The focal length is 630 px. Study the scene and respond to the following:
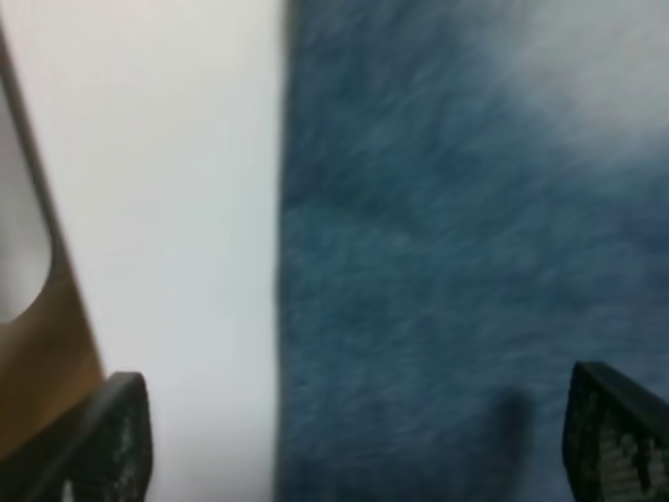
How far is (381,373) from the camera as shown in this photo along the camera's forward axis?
14.4cm

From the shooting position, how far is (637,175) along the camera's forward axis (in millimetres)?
144

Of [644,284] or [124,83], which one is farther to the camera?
[644,284]

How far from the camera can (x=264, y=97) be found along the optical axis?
0.131 m

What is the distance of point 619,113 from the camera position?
14.1 centimetres

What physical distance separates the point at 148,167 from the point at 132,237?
0.049 feet

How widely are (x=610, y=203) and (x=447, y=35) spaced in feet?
0.174

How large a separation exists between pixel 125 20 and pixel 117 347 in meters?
0.066

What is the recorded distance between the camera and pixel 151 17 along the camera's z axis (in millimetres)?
125

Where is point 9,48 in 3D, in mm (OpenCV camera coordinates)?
(-62, -39, 122)

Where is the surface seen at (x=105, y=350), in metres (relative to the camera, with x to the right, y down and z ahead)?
(-0.049, 0.021, 0.135)

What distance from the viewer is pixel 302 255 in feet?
0.451

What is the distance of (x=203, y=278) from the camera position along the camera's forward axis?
0.136m

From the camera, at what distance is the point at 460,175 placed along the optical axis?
0.451 feet

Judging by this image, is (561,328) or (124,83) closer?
(124,83)

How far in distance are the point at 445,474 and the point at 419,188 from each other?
68 mm

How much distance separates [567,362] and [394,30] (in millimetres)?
85

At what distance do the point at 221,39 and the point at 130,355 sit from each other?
0.068 m

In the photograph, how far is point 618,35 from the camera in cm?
13.8

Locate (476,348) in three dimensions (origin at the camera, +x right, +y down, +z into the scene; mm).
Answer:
(32, 22, 145)
